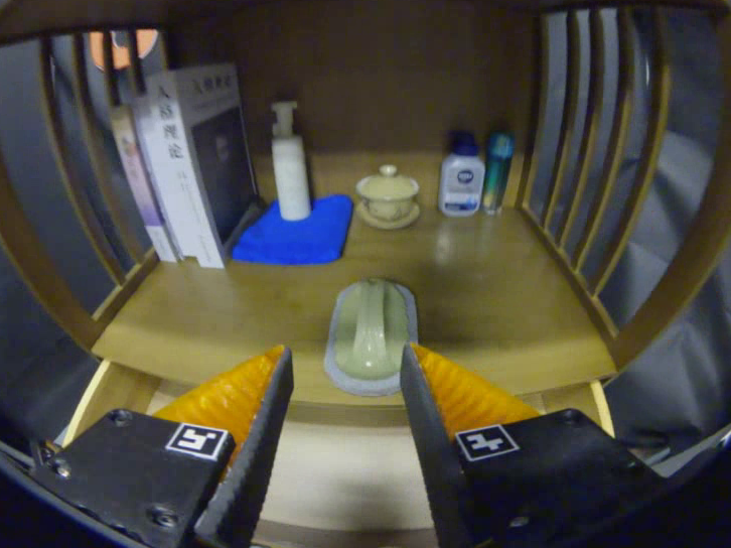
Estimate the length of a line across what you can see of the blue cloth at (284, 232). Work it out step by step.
True size ≈ 14.1 cm
Endpoints: (240, 236), (348, 227)
Size in pixels = √((348 - 240)² + (236 - 227)²) = 108 px
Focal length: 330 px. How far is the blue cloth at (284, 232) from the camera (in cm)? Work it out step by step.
Distance from the camera = focal length · true size / size in pixels = 330 · 14.1 / 108 = 43.1 cm
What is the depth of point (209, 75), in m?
0.318
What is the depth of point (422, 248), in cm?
41.3
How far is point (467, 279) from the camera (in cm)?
35.4
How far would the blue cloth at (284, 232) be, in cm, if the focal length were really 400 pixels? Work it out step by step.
Distance from the camera = focal length · true size / size in pixels = 400 · 14.1 / 108 = 52.2 cm
